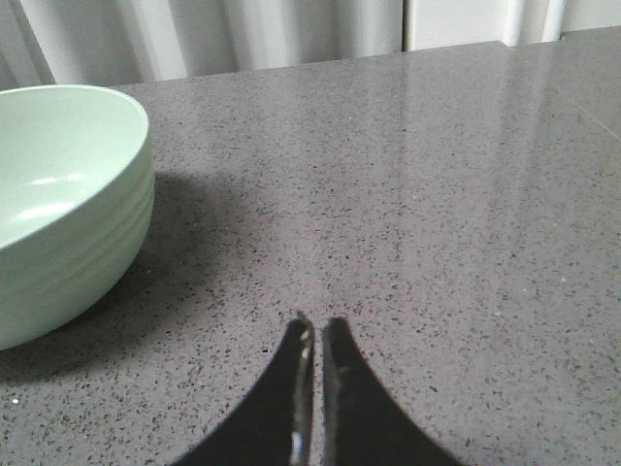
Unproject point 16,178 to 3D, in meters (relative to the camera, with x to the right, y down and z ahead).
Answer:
(-0.213, -0.032, 0.343)

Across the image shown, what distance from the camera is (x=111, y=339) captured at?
271 mm

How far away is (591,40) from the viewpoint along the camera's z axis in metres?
0.568

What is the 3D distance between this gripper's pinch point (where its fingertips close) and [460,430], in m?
0.131

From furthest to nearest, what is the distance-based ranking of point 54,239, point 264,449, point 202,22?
point 202,22 → point 54,239 → point 264,449

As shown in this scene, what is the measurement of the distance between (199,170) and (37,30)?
12.49 inches

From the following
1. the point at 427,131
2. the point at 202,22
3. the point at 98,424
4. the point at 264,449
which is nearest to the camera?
the point at 264,449

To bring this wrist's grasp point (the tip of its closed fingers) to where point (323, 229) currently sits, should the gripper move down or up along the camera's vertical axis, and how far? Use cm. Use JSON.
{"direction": "up", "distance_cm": 2.7}

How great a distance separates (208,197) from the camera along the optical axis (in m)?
0.377

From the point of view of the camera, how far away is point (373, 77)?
54.1cm

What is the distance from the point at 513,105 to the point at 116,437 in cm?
42.2

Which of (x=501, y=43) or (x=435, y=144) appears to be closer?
(x=435, y=144)

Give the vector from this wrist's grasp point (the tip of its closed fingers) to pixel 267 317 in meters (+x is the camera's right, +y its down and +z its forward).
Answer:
(-0.028, 0.023, 0.157)

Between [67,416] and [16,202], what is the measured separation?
0.588 feet

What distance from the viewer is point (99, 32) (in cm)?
57.3

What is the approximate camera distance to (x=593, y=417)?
213 mm

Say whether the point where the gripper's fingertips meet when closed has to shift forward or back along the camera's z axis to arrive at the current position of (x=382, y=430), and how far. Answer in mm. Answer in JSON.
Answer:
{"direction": "back", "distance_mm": 48}

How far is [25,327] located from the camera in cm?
23.2

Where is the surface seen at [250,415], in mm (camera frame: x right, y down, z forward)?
(-10, 30, 75)

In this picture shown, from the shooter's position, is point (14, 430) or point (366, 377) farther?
point (14, 430)

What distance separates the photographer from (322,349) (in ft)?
0.314

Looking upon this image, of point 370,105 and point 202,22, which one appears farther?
point 202,22

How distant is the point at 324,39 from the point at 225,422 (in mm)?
581

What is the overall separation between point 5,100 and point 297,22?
13.40 inches

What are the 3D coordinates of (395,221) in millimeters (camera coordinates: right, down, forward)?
(57, -1, 332)

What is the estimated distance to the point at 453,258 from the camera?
0.980 ft

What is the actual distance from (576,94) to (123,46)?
1.673 ft
